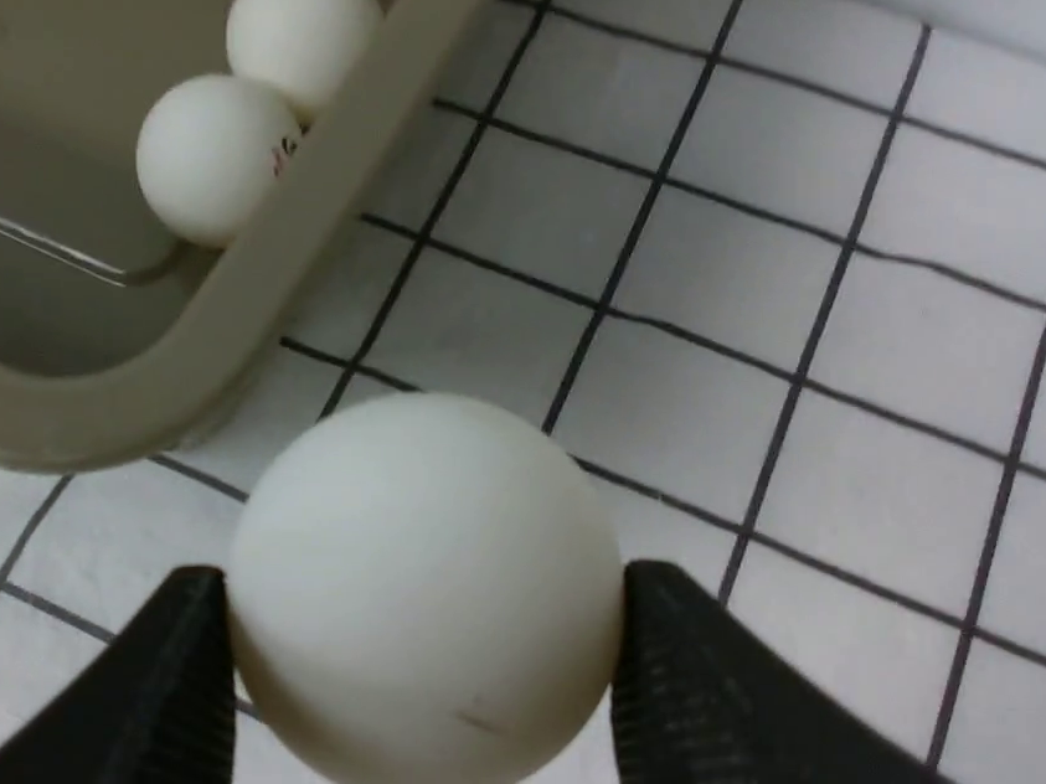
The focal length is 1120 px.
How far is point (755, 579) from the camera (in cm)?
24.1
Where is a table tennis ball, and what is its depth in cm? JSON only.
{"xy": [424, 552], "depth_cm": 9.9}
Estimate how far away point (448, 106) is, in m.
0.298
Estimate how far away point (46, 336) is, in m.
0.271
